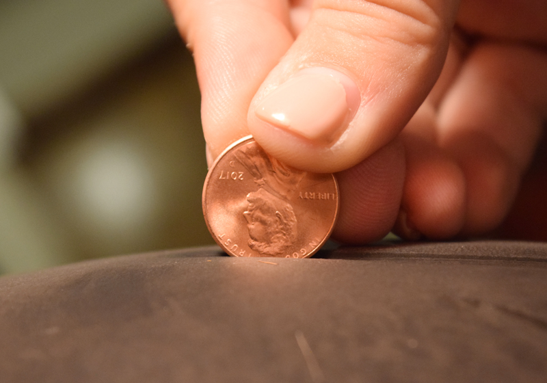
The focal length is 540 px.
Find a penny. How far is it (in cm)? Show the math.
Pixel: (267, 204)
Edges: (205, 184), (332, 226)
Size in the image = sqrt((332 - 205)^2 + (226 - 184)^2) = 134 px
Physical size: about 1.9 cm
Depth = focal length * physical size / size in the image = 540 * 1.9 / 134 = 7.7 cm
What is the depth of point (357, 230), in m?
0.081
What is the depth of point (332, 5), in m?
0.075
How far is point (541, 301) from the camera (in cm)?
5.0
